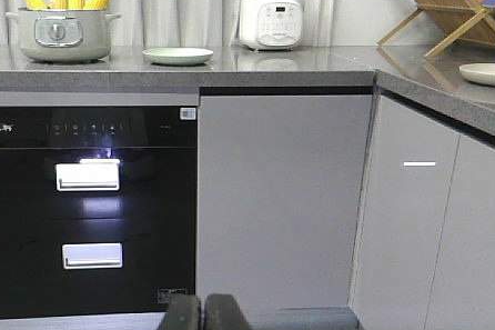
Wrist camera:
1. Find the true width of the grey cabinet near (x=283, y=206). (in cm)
Looks like 45.9 cm.
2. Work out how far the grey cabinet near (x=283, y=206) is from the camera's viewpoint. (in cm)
Estimated at 156.8 cm.
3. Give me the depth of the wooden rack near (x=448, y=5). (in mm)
Somewhere near 1693 mm.
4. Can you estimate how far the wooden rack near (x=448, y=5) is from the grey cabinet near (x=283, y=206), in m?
Estimated: 0.808 m.
